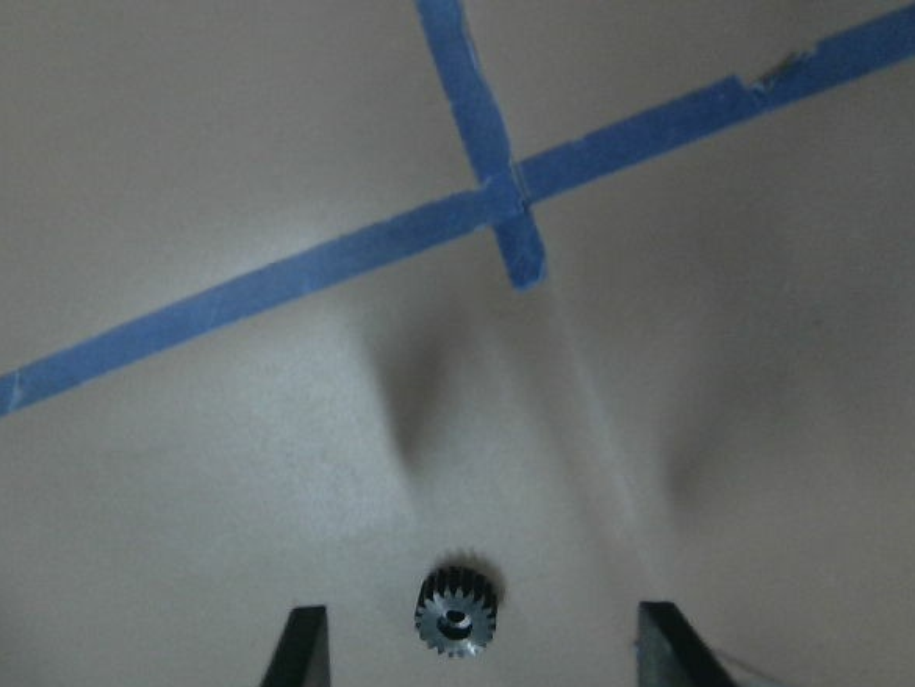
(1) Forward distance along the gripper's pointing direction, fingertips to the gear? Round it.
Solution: Still 3 cm.
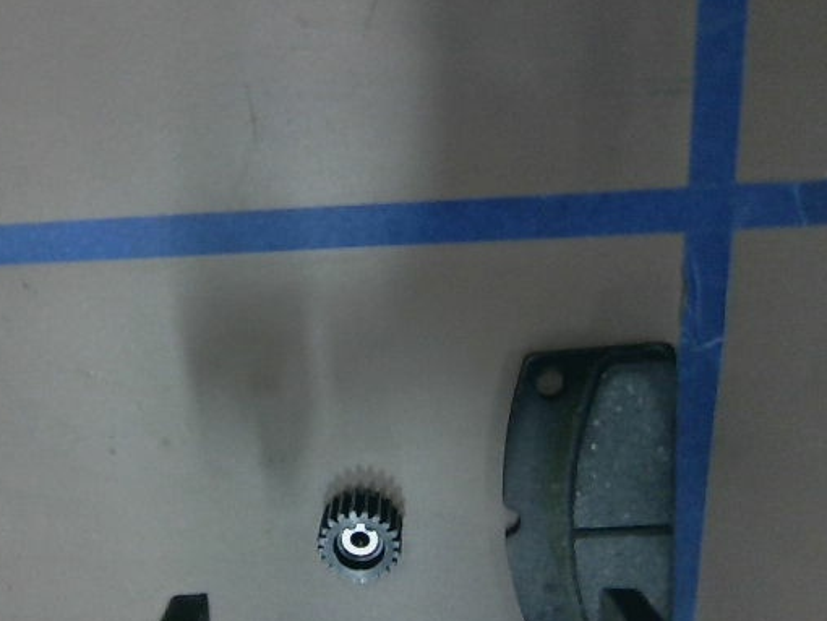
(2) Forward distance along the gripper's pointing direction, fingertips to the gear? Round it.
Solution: Still 4 cm.
